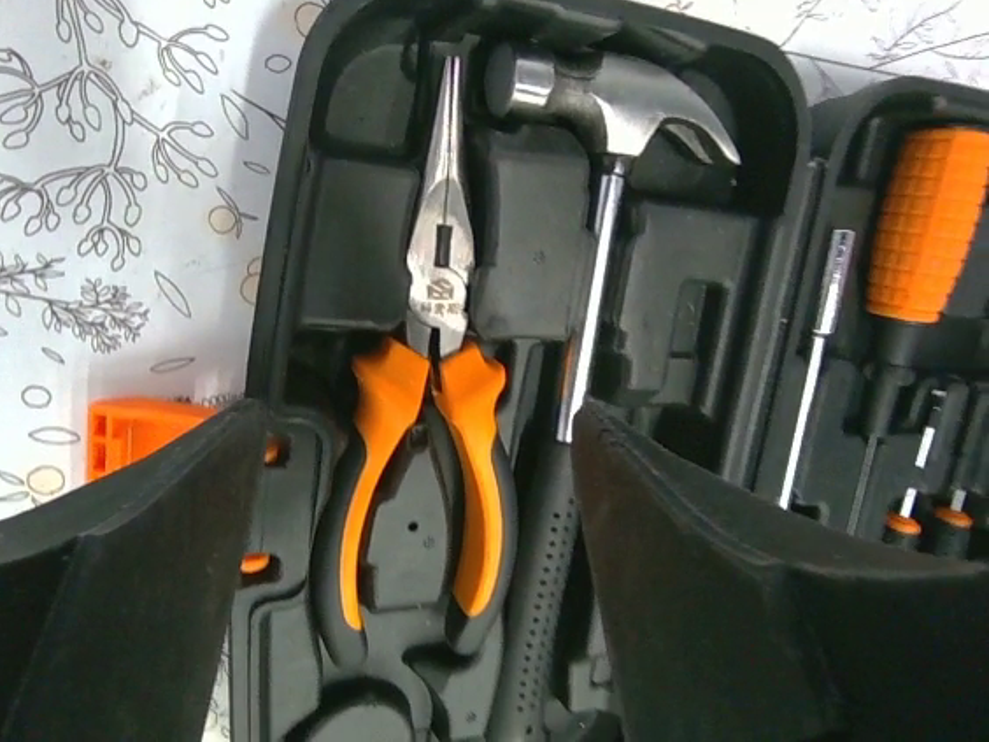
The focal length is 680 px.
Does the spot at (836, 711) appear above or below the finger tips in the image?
below
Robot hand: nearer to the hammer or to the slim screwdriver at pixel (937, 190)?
the hammer
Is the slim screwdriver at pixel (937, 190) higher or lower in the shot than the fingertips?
higher
